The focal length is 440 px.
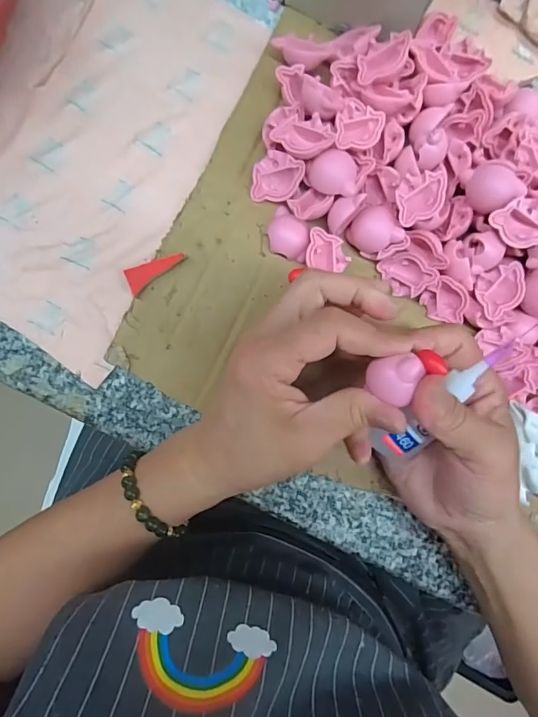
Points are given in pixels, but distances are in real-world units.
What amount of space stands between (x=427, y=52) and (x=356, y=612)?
0.397 metres

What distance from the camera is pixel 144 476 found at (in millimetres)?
251

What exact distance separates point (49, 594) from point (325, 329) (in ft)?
0.668

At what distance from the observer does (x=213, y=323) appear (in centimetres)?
28.7

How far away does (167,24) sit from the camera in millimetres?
294

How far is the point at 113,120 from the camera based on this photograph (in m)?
0.288

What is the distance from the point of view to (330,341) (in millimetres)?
204

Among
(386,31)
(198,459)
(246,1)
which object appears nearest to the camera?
(198,459)

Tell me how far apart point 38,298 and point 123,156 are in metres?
0.107

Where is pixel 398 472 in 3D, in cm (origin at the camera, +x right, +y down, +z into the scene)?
(7.8, 6.9, 26.6)

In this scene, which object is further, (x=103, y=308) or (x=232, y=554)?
(x=232, y=554)

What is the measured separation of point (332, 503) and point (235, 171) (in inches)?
8.98

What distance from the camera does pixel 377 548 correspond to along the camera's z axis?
0.298 m

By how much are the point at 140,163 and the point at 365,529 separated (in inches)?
11.20

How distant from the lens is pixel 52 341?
0.920 feet

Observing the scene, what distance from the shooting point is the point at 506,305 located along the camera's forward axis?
0.925 ft

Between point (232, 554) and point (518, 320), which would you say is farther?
point (232, 554)

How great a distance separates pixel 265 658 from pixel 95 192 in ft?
0.919

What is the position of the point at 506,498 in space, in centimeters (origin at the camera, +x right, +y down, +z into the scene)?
(12.3, 7.3, 22.9)

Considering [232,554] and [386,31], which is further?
[232,554]

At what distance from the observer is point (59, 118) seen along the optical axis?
28.3 cm

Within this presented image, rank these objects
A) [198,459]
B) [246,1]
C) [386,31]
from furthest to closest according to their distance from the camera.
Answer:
1. [246,1]
2. [386,31]
3. [198,459]

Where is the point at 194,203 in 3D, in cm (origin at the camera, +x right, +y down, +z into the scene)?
(-4.8, -10.0, 28.6)
